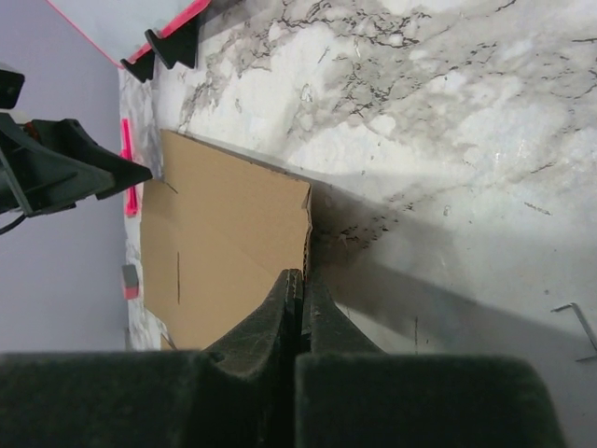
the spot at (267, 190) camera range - 22.7 cm
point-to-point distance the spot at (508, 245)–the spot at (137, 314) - 73.1 cm
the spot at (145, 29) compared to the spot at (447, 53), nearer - The spot at (447, 53)
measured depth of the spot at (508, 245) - 10.6 cm
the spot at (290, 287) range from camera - 12.2 cm
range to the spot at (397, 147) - 14.1 cm
